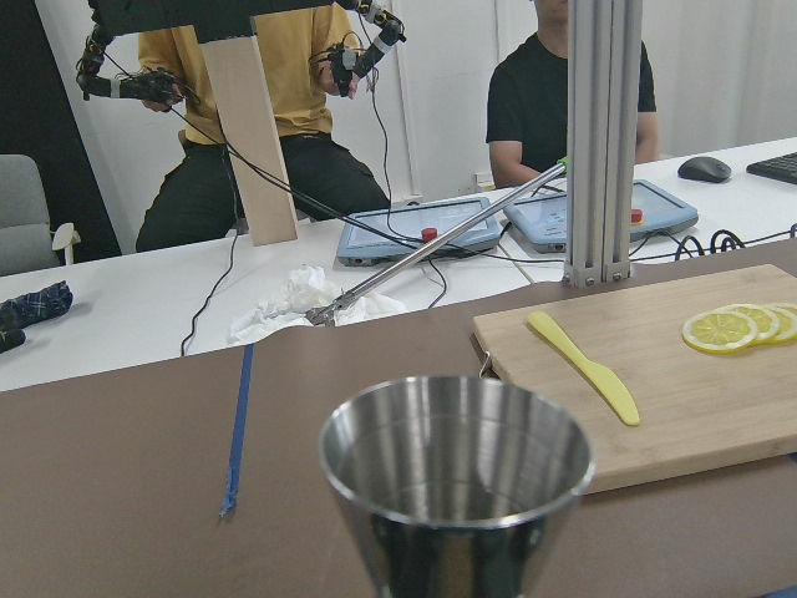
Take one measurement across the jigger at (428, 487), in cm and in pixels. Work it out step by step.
Actual size ≈ 8.7 cm
Edges: (331, 487), (585, 487)
Size in pixels = 585 − 331 = 254 px
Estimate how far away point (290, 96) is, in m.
1.533
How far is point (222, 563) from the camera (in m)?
0.384
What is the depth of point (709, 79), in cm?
242.8
